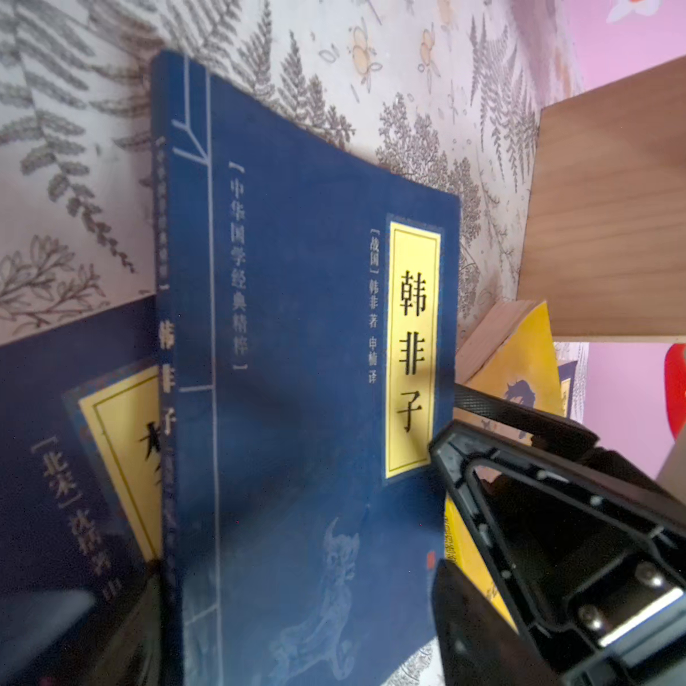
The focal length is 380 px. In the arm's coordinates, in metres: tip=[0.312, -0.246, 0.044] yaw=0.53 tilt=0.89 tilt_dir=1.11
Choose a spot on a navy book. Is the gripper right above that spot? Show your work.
Navy book: at (307, 248)
Spot straight below the gripper: (259, 562)
Gap right in the picture: about 0.017 m
Gap up in the picture: about 0.082 m
Picture right, in the arm's axes = (cos(yaw), sin(yaw)) = (cos(0.53), sin(0.53)) = (0.863, 0.506)
Picture up, in the arm's axes = (-sin(yaw), cos(yaw)) = (-0.506, 0.863)
Move = gap right * picture right + gap up * picture up = 0.017 * (0.863, 0.506) + 0.082 * (-0.506, 0.863) = (-0.027, 0.079) m
Target = tip + move = (0.312, -0.246) + (-0.027, 0.079) = (0.285, -0.167) m
Distance to move = sqrt((-0.027)^2 + 0.079^2) = 0.083 m
Lined up (within 0.02 m)? 0.083 >= 0.02, so no
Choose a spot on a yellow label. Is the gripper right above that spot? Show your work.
Yellow label: at (414, 244)
Spot straight below the gripper: (259, 562)
Gap right in the picture: about 0.073 m
Gap up in the picture: about 0.093 m
Picture right, in the arm's axes = (cos(yaw), sin(yaw)) = (cos(0.53), sin(0.53)) = (0.863, 0.506)
Picture up, in the arm's axes = (-sin(yaw), cos(yaw)) = (-0.506, 0.863)
Move = gap right * picture right + gap up * picture up = 0.073 * (0.863, 0.506) + 0.093 * (-0.506, 0.863) = (0.016, 0.117) m
Target = tip + move = (0.312, -0.246) + (0.016, 0.117) = (0.328, -0.129) m
Distance to move = sqrt(0.016^2 + 0.117^2) = 0.118 m
Lined up (within 0.02 m)? 0.118 >= 0.02, so no
